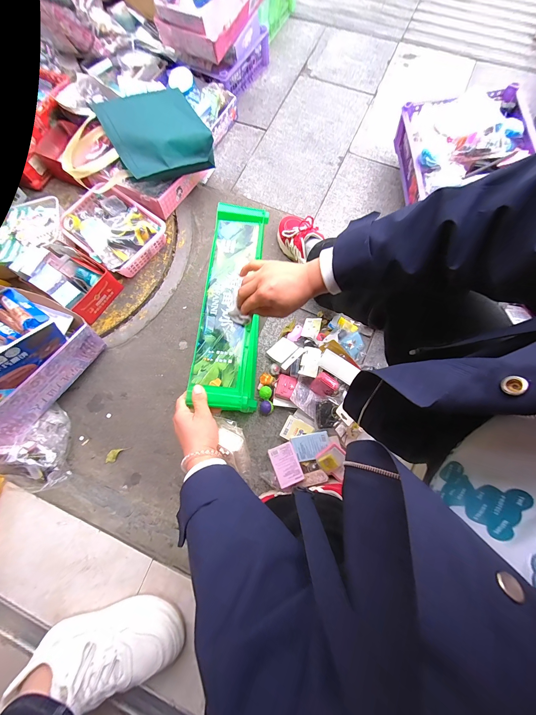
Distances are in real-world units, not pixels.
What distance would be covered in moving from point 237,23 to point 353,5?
0.61 meters

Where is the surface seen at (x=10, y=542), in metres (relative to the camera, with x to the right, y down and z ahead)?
(-0.496, 0.358, 0.505)

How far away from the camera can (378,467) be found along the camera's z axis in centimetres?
21.9

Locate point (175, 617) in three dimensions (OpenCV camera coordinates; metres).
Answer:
(-0.158, 0.444, 0.447)

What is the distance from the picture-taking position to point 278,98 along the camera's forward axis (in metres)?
0.94

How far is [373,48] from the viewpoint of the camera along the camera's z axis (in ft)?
3.25

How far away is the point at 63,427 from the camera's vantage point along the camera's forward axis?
0.64 metres

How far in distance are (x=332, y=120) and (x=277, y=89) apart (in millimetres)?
253

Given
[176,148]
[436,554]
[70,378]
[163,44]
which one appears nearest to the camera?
[436,554]

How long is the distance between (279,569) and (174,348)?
2.004ft

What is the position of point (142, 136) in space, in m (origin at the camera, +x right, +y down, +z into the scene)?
(-0.337, -0.591, 0.701)

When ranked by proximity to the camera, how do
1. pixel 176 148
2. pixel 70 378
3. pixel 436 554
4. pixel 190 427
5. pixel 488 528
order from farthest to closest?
1. pixel 176 148
2. pixel 70 378
3. pixel 190 427
4. pixel 488 528
5. pixel 436 554

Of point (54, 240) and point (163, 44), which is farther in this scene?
point (163, 44)

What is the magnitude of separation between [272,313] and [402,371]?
0.753 feet

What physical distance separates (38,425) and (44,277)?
0.37 metres

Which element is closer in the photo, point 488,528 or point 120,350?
point 488,528

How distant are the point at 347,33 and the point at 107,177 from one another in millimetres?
1076

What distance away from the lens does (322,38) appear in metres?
0.99

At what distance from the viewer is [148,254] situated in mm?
776

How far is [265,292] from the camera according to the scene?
0.39 meters

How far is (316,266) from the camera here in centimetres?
38.2

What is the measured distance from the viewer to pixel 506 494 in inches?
8.23
